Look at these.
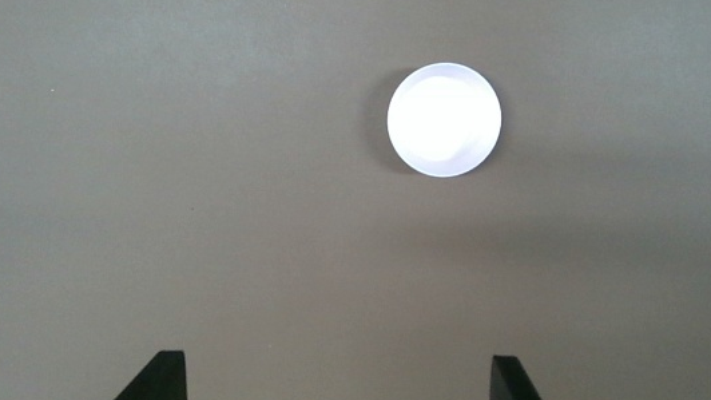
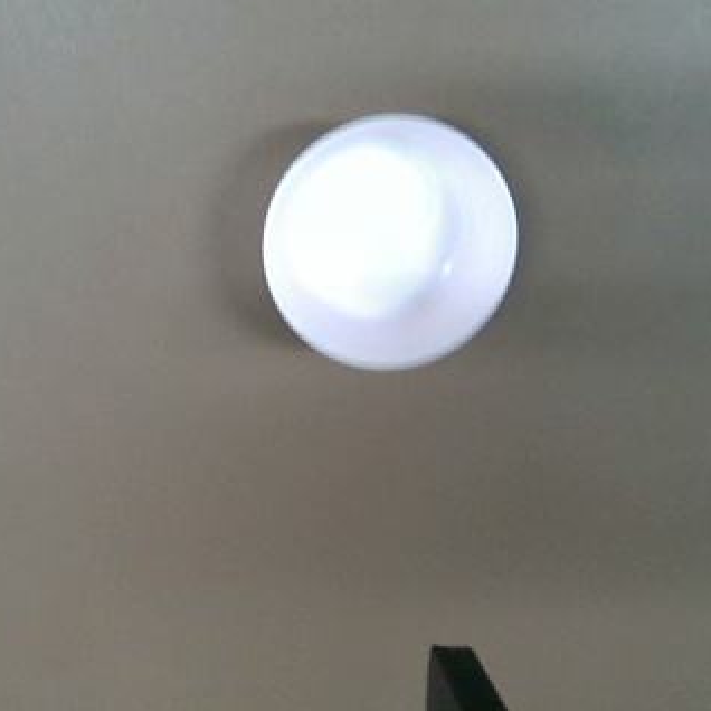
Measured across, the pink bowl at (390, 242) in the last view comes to 12.1 cm.
